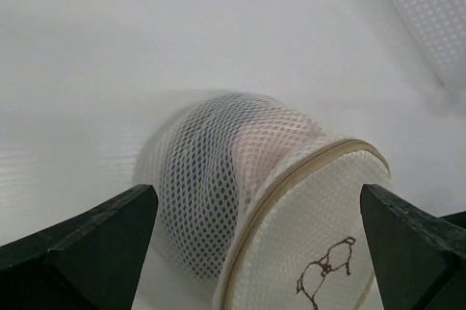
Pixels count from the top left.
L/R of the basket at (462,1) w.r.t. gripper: Right
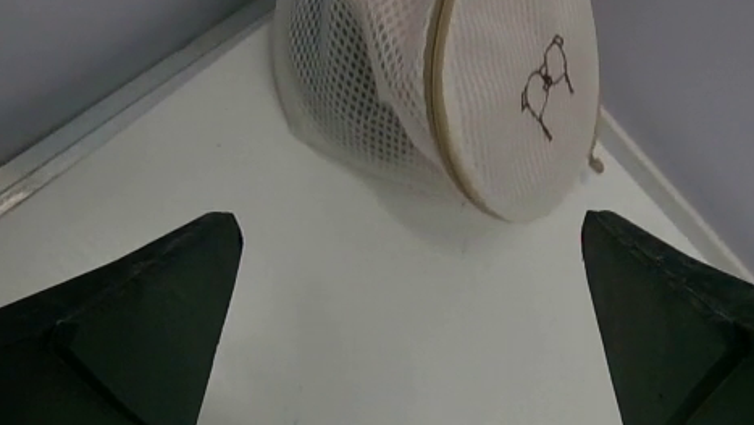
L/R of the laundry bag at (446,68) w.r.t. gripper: Right
